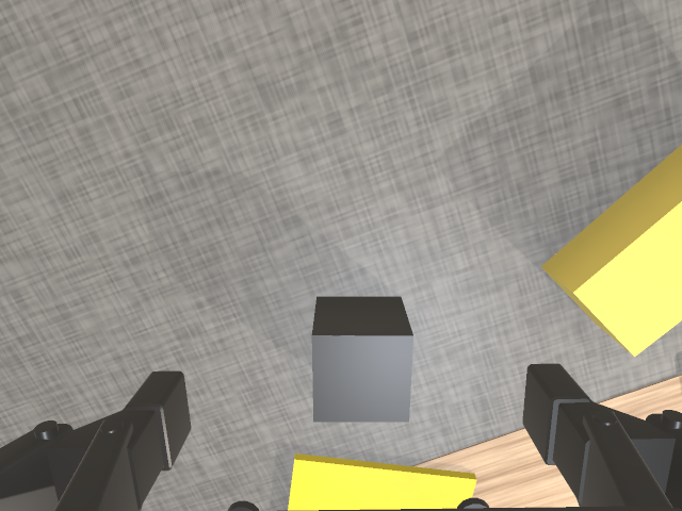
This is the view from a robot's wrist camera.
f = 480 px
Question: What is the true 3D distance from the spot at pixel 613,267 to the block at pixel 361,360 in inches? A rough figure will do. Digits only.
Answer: 5

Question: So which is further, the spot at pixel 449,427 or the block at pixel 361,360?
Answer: spot at pixel 449,427

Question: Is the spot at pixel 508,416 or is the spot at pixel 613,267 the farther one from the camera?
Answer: spot at pixel 508,416

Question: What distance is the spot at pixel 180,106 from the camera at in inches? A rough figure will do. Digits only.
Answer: 9

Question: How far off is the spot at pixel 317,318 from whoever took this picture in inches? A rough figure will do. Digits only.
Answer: 9

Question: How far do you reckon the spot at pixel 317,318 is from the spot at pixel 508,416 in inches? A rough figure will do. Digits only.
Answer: 5

